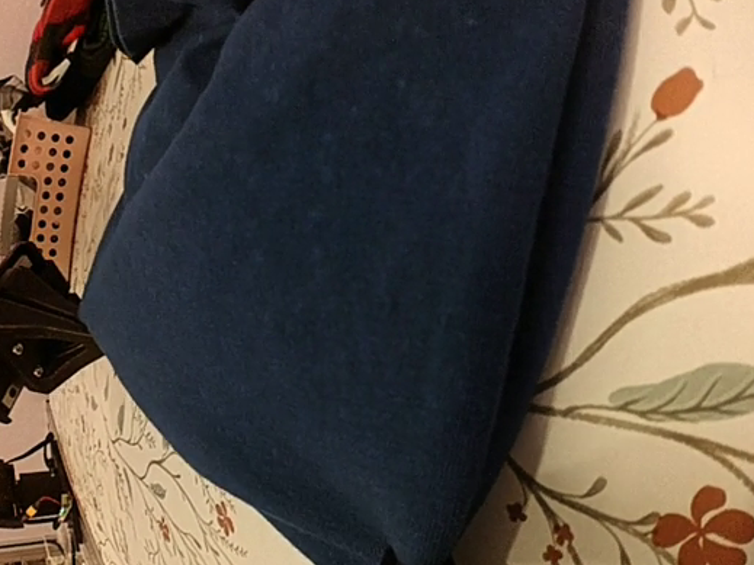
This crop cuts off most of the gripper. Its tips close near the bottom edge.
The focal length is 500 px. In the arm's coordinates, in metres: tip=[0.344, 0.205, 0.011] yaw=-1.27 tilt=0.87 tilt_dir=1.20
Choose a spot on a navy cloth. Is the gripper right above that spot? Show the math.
Navy cloth: pixel (327, 286)
Spot straight below the gripper: (435, 555)
Offset right in the image ~ -0.020 m
Offset up in the image ~ 0.058 m
Image right, in the arm's axes = (cos(yaw), sin(yaw)) = (cos(-1.27), sin(-1.27)) = (0.296, -0.955)
Image up, in the arm's axes = (-sin(yaw), cos(yaw)) = (0.955, 0.296)
Move = offset right * image right + offset up * image up = -0.020 * (0.296, -0.955) + 0.058 * (0.955, 0.296) = (0.049, 0.036) m
New position = tip + move = (0.344, 0.205) + (0.049, 0.036) = (0.393, 0.241) m
Distance to move = sqrt(0.049**2 + 0.036**2) = 0.061 m
Lined up (within 0.02 m)? 0.061 >= 0.02, so no
